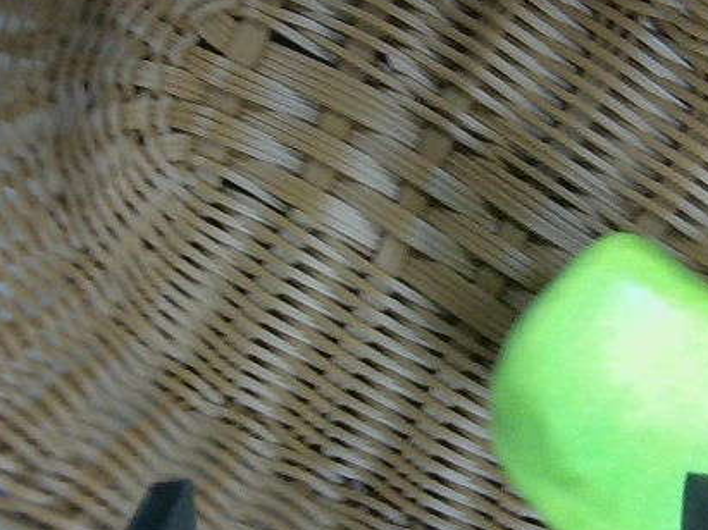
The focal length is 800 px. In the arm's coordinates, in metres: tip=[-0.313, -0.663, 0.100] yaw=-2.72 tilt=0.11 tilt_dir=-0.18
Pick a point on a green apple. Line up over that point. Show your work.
Green apple: at (638, 379)
Going straight down, the gripper lands at: (441, 389)
Offset right in the picture ≈ 0.046 m
Offset up in the picture ≈ 0.018 m
Picture right, in the arm's axes = (cos(yaw), sin(yaw)) = (cos(-2.72), sin(-2.72)) = (-0.912, -0.409)
Picture up, in the arm's axes = (-sin(yaw), cos(yaw)) = (0.409, -0.912)
Move = offset right * picture right + offset up * picture up = 0.046 * (-0.912, -0.409) + 0.018 * (0.409, -0.912) = (-0.035, -0.035) m
New position = tip + move = (-0.313, -0.663) + (-0.035, -0.035) = (-0.348, -0.698) m
Distance to move = sqrt((-0.035)^2 + (-0.035)^2) = 0.049 m
Lined up before moving (within 0.02 m)? 0.049 >= 0.02, so no
